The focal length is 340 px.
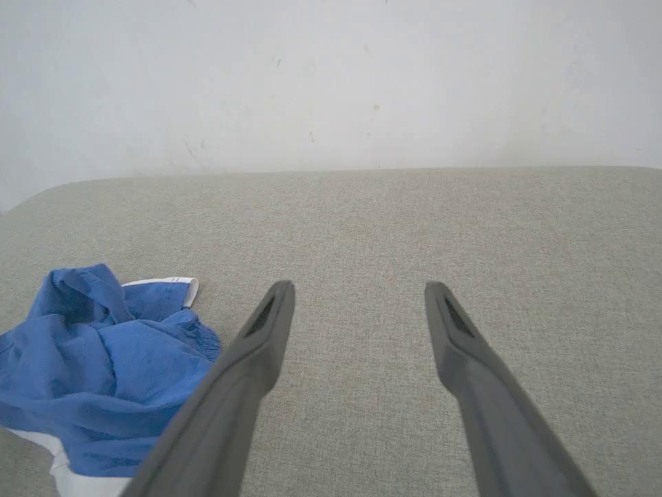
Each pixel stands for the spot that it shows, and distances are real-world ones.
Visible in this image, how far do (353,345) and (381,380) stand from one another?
36 mm

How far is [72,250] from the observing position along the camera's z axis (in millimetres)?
439

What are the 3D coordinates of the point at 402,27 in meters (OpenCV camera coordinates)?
(0.104, -0.324, 0.484)

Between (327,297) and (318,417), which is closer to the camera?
(318,417)

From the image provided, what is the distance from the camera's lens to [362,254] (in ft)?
1.126

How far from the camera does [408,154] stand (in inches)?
24.35

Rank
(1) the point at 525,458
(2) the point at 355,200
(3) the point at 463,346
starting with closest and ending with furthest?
(1) the point at 525,458 < (3) the point at 463,346 < (2) the point at 355,200

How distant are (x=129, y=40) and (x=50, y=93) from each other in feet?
0.806

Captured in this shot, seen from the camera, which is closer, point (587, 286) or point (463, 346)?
point (463, 346)

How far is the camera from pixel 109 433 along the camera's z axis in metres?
0.204

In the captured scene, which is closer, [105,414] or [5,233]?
[105,414]

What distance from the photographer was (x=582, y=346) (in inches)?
9.36

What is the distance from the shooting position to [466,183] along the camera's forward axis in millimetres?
432

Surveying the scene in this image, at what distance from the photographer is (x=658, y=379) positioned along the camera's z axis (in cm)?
21.1

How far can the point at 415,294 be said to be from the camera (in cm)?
29.5

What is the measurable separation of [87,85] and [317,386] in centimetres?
74.2

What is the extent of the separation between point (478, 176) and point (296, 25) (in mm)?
356

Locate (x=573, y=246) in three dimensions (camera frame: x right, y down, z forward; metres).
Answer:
(0.240, -0.002, 0.314)

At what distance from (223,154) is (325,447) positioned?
24.43 inches

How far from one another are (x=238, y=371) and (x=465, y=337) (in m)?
0.055

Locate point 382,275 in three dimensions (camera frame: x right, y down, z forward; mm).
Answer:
(49, 25, 318)

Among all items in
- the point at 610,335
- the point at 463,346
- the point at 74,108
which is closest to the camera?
the point at 463,346

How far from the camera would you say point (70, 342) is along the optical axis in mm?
226
